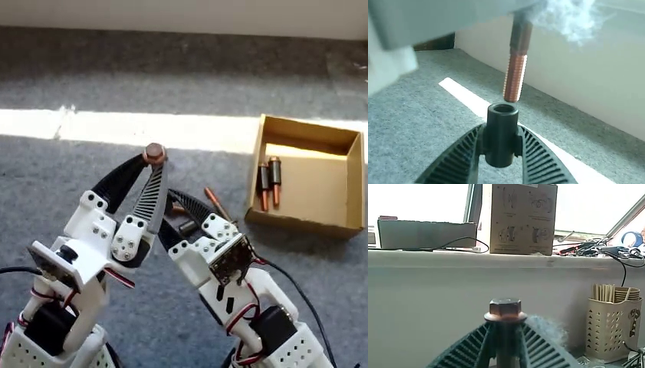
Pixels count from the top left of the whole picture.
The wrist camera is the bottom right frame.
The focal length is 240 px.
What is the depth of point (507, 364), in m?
0.12
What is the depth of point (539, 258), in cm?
56.4
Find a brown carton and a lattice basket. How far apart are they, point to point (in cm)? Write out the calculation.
Brown carton: pixel (520, 213), depth ≈ 59.8 cm
Lattice basket: pixel (613, 325), depth ≈ 60.8 cm
Gap in the image plane ≈ 36.4 cm
Depth gap = 60.8 - 59.8 = 1.0 cm
Distance = sqrt(gap in the image plane^2 + depth gap^2) = sqrt(36.4^2 + 1.0^2) = 36.4 cm
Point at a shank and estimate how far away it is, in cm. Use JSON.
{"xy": [505, 351], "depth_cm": 11.8}
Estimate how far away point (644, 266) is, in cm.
78.7
